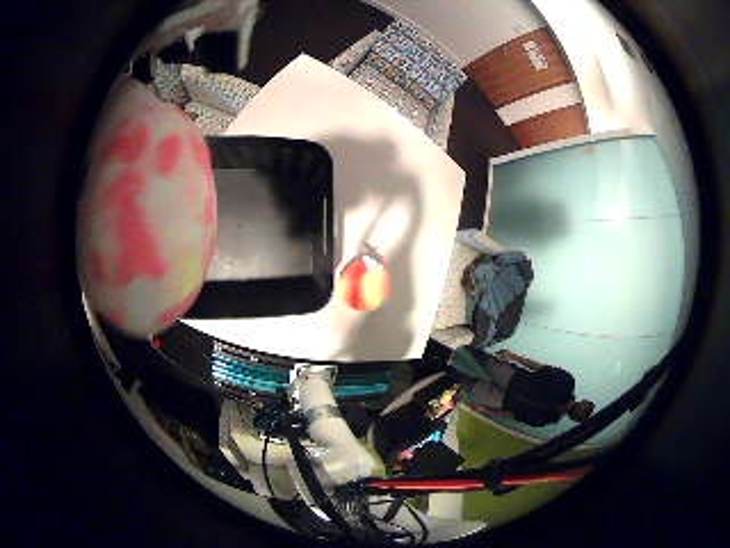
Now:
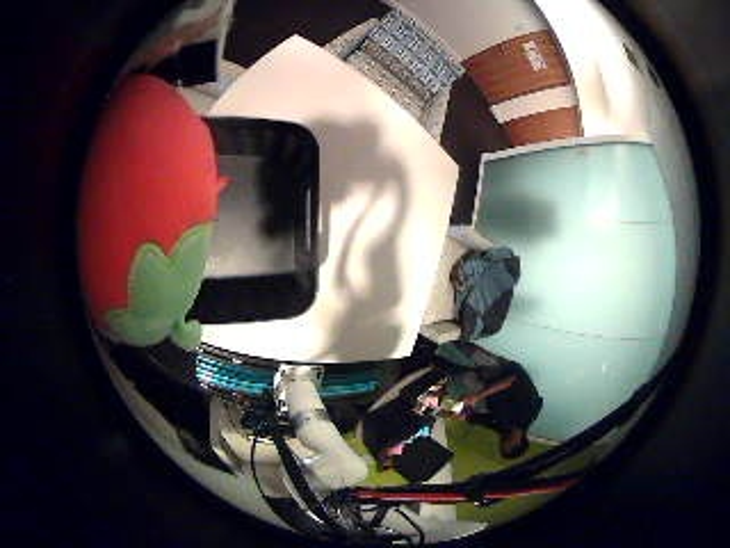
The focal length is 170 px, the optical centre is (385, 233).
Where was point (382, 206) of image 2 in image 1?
[393, 213]
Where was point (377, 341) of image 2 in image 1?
[393, 341]
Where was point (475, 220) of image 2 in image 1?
[486, 224]
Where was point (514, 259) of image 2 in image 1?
[526, 262]
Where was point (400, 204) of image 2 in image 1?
[410, 211]
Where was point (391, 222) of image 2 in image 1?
[402, 228]
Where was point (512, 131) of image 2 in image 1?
[518, 133]
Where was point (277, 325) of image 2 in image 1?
[295, 325]
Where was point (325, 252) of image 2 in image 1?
[339, 256]
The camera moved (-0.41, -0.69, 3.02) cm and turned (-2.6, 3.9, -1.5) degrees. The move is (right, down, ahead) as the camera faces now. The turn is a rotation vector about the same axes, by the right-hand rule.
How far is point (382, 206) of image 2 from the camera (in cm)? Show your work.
Match in image 1: (393, 213)
Lens distortion: small
Corrected for the turn = (393, 213) rotated by (2.6, -3.9, 1.5) degrees = (382, 205)
Disparity in y = 205 - 206 = -1 px, too small to triangulate
Depth ~ 46.8 cm
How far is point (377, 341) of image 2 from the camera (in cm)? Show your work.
Match in image 1: (393, 341)
Lens distortion: too large to triangulate
Depth ~ 46.8 cm
